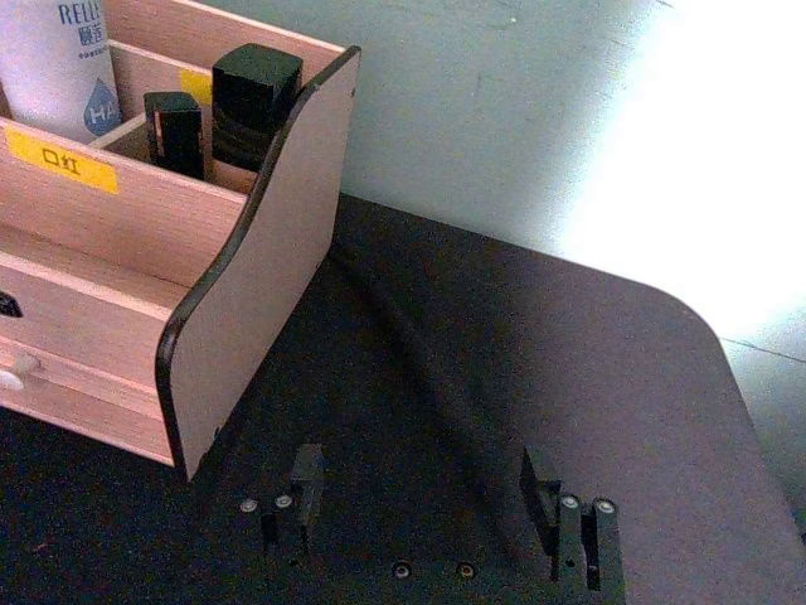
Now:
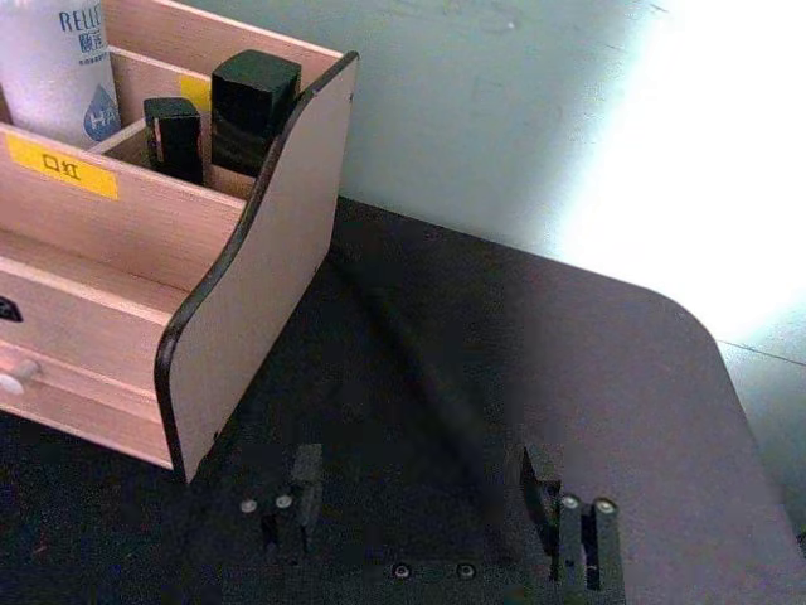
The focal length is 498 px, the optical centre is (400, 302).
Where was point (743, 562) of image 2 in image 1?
[747, 560]
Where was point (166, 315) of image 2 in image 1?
[167, 311]
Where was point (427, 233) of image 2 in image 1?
[429, 230]
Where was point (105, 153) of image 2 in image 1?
[105, 147]
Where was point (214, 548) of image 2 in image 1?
[215, 545]
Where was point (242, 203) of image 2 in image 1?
[243, 198]
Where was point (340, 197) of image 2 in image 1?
[342, 193]
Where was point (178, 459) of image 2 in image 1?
[179, 456]
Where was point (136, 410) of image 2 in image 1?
[137, 406]
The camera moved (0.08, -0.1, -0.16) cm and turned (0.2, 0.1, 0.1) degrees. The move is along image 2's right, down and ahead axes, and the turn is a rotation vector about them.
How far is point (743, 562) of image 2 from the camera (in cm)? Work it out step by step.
Match in image 1: (747, 560)
Lens distortion: small
Corrected for the turn = (747, 560) rotated by (-0.2, -0.1, -0.1) degrees = (747, 561)
Disparity in x = 747 − 743 = 4 px, too small to triangulate
Depth by eye ≈ 25.4 cm
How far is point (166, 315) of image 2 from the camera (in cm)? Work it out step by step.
Match in image 1: (167, 311)
Lens distortion: small
Corrected for the turn = (167, 311) rotated by (-0.2, -0.1, -0.1) degrees = (166, 313)
Disparity in y = 313 − 315 = -2 px, too small to triangulate
Depth by eye ≈ 17.3 cm
